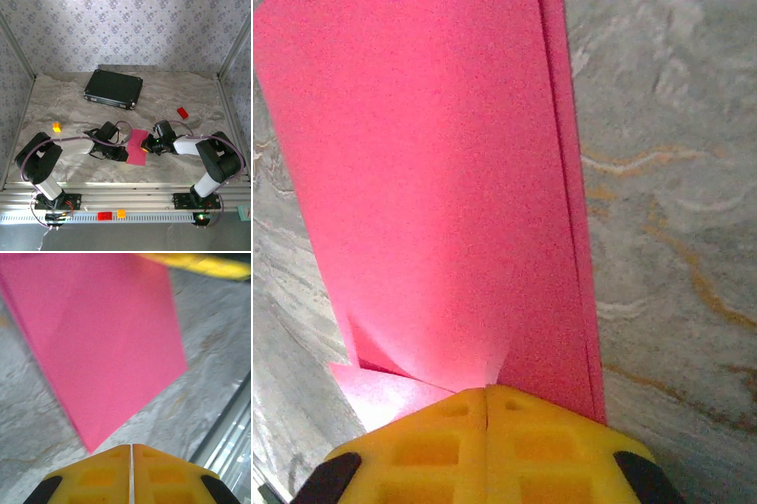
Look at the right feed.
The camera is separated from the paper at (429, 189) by 83 mm.
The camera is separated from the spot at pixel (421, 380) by 113 mm.
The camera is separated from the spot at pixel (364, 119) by 90 mm.
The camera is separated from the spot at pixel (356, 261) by 116 mm.
